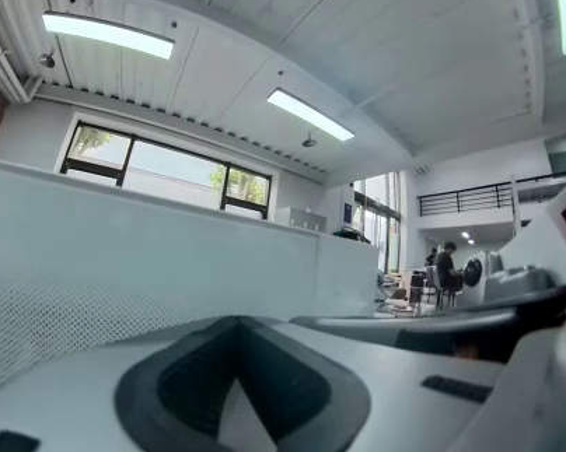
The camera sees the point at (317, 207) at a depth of 4.6 meters.
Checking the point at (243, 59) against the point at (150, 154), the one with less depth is the point at (243, 59).
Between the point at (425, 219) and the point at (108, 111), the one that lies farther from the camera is the point at (425, 219).
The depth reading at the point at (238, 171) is 3.7 meters.
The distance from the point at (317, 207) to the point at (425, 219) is 4.6 meters.
